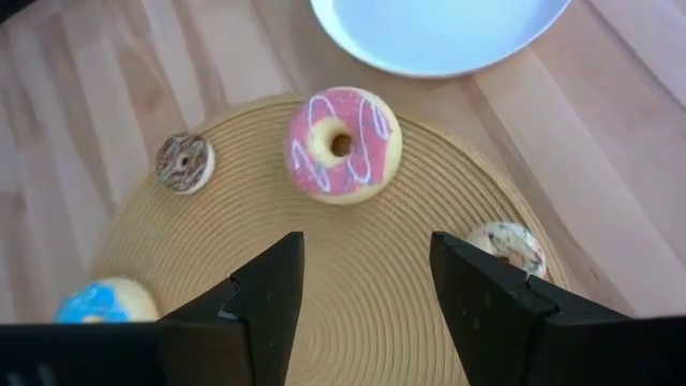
To line up with the gripper, the white plate at (418,38) should be shifted sideways, as seen in the image, to the left.
Toward the beige plate at (372,337), the white plate at (418,38) must move in the image in this vertical direction: down.
